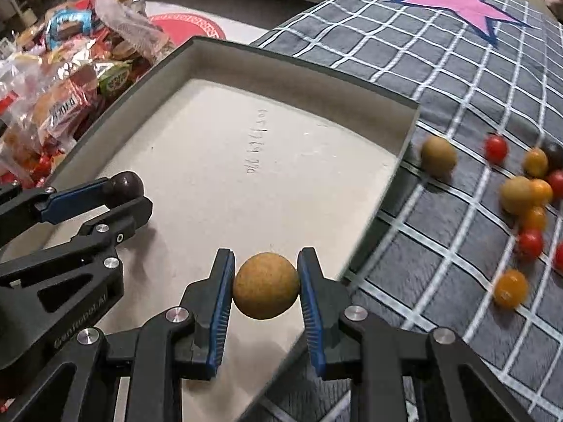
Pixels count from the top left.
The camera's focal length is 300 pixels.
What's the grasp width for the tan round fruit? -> 2.7 centimetres
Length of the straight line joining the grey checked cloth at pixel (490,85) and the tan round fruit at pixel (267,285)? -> 27.5 centimetres
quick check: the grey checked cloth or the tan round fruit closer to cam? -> the tan round fruit
